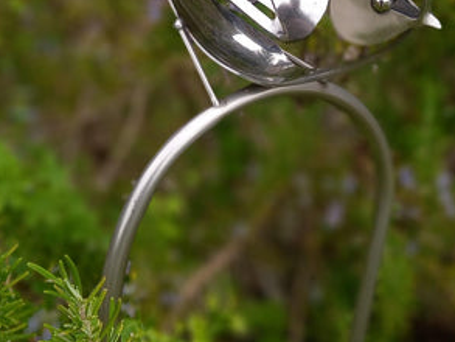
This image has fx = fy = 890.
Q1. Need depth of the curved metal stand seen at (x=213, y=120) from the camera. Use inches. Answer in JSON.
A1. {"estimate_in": 12.4}

